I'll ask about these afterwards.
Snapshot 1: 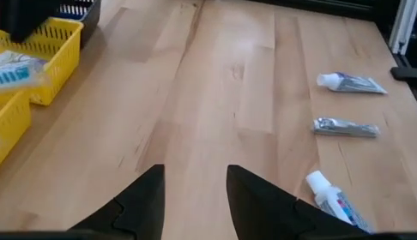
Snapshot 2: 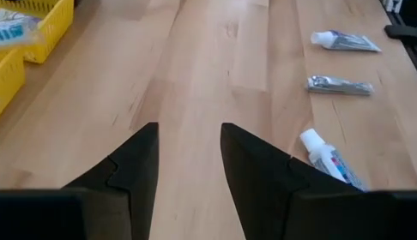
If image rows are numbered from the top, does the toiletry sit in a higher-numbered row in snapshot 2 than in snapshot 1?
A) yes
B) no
B
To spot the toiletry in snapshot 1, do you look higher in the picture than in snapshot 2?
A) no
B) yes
A
